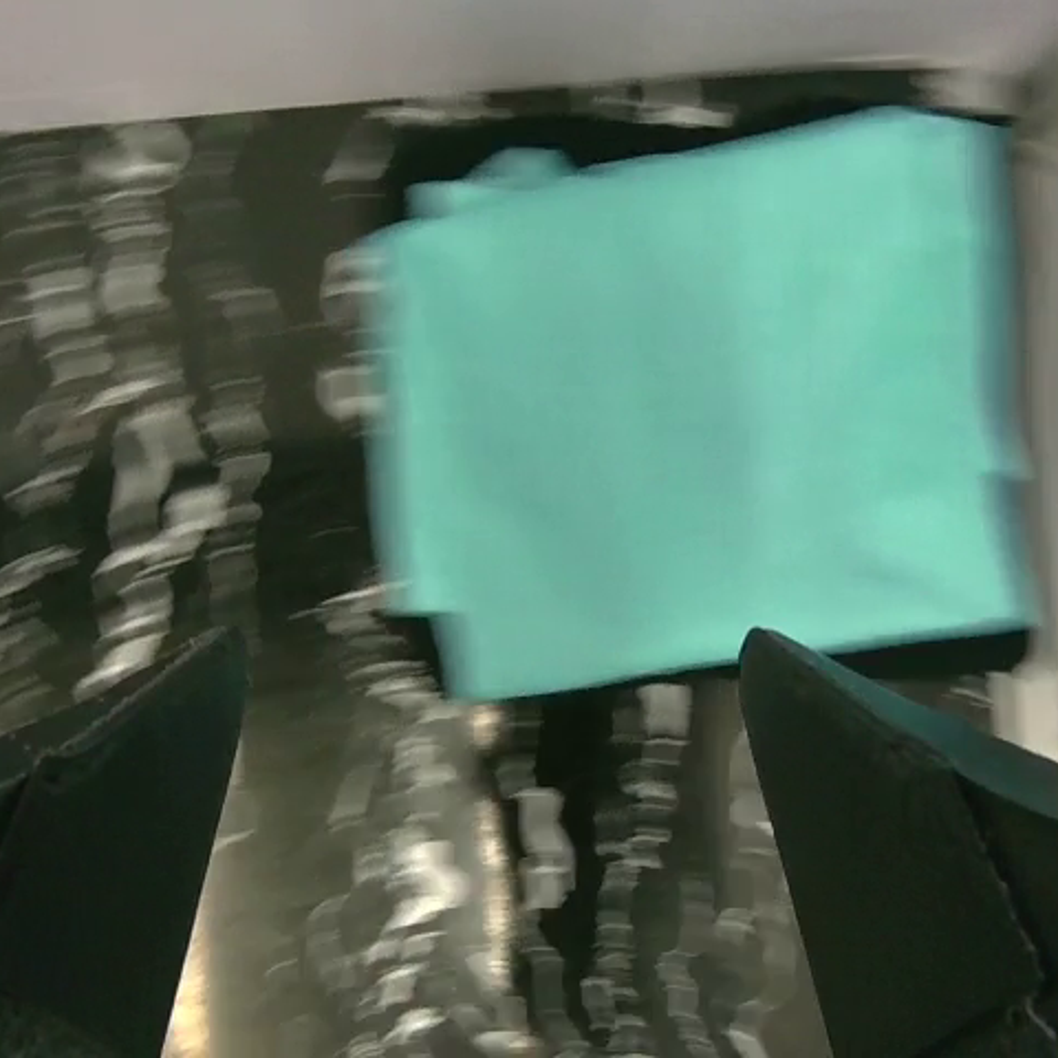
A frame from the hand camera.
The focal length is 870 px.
To fit around the teal cloth at (695, 386), the fingers should spread 27.3cm.
Judging by eye, the teal cloth at (695, 386) is 35.6cm from the camera.
